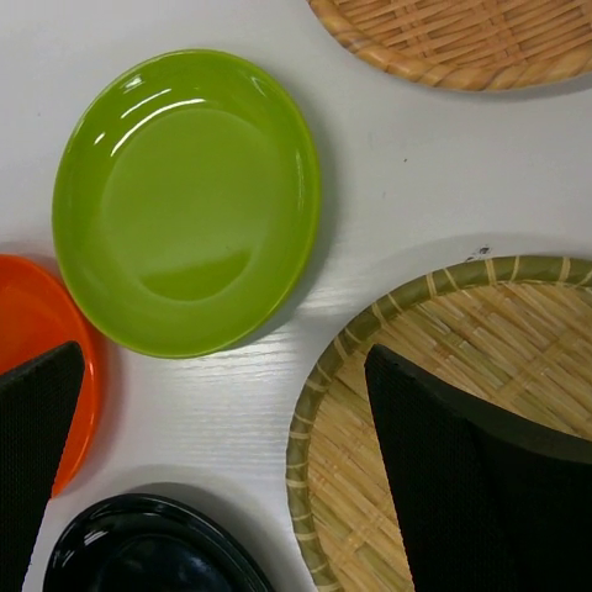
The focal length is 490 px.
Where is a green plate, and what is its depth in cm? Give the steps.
Position in the image: (188, 197)
Edges: (186, 51), (186, 357)
Span in pixels = 357 - 51 = 306 px
True span: about 14.9 cm
Depth = focal length * true span / span in pixels = 490 * 14.9 / 306 = 23.9 cm
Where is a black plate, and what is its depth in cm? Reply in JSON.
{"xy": [136, 542], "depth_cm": 24.9}
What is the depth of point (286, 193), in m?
0.223
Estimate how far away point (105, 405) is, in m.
0.270
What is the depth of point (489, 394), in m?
0.185
